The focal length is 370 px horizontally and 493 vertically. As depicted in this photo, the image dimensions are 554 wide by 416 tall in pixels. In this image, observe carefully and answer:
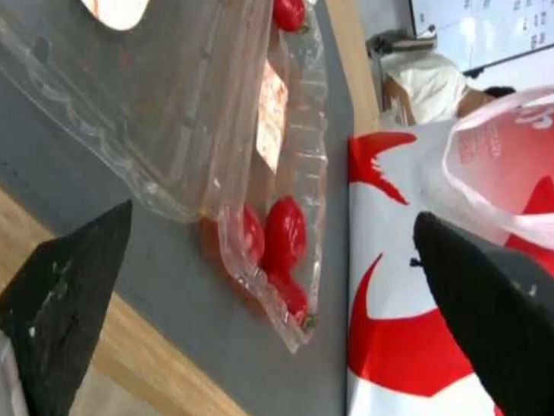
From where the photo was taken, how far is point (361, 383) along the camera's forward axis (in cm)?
35.8

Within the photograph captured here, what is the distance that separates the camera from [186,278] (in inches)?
6.41

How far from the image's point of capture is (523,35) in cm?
291.3

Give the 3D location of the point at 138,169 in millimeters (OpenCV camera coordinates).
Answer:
(-54, -11, 139)

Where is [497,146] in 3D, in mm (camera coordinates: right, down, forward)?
(201, -42, 359)

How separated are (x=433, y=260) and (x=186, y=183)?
103mm

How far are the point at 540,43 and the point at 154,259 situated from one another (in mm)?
3524

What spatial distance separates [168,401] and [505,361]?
12.1 centimetres

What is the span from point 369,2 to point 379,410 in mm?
3237

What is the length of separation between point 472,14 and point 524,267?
3.359 metres

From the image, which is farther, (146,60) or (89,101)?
(146,60)

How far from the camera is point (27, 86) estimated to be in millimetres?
103

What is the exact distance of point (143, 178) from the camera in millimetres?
140

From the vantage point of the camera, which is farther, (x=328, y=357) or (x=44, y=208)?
(x=328, y=357)

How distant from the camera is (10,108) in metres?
0.098

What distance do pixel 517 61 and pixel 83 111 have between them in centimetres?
351.4

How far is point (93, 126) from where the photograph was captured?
0.122 meters

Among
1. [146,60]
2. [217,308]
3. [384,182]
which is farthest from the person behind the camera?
[384,182]

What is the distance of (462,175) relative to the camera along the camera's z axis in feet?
1.183

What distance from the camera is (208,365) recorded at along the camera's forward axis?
0.170 meters

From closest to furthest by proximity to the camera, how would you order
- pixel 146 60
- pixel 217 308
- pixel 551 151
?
1. pixel 146 60
2. pixel 217 308
3. pixel 551 151

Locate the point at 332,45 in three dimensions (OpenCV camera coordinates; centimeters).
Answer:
(6.9, -15.6, 48.7)

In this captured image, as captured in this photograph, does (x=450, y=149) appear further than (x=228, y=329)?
Yes
